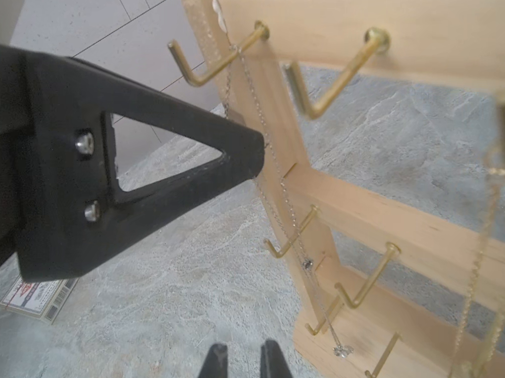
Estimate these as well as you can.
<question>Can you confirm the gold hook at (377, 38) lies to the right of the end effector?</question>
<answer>yep</answer>
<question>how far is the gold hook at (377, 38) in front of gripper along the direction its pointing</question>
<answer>1.0 inches</answer>
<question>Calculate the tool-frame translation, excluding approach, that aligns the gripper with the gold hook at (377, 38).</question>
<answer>right: 1.3 inches / up: 3.0 inches</answer>
